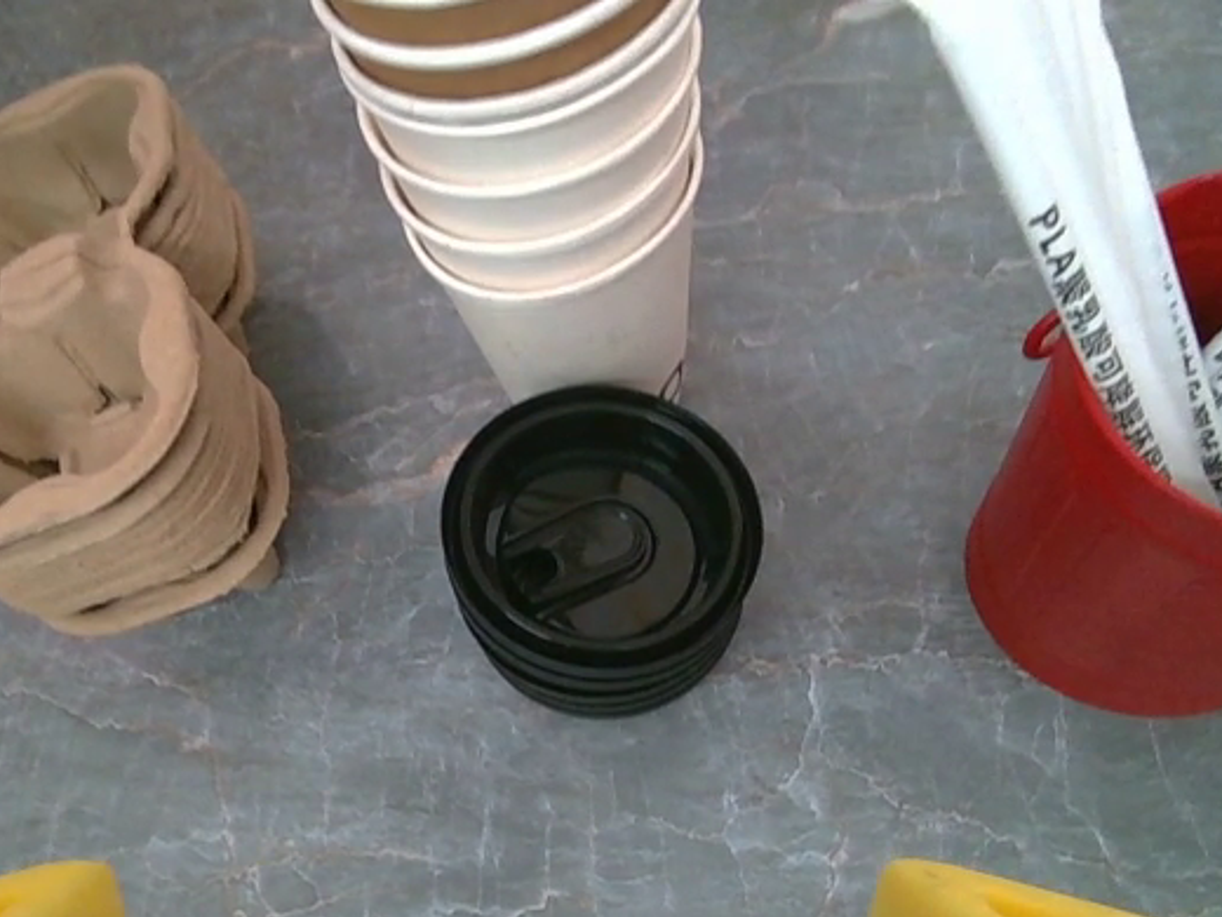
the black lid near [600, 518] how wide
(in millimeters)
87
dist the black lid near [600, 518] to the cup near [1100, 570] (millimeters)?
129
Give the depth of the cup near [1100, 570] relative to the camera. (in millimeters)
216
